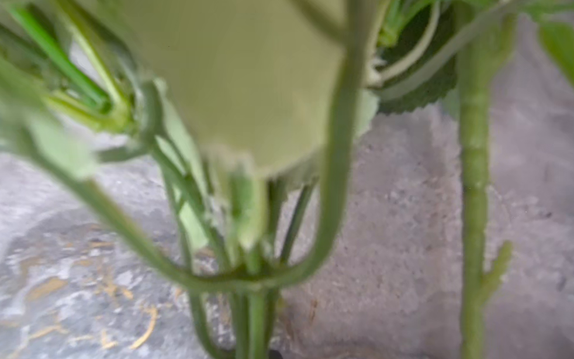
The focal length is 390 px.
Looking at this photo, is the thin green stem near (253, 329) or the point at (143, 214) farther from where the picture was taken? The point at (143, 214)
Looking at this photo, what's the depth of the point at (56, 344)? About 11.7 centimeters
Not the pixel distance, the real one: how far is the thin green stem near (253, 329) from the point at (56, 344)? About 7.3 centimeters
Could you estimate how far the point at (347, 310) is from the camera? About 11.8 centimeters
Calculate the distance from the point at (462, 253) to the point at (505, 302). About 1.6 centimeters
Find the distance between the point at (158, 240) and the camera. About 11.8 centimeters
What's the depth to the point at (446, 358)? About 11.7 centimeters
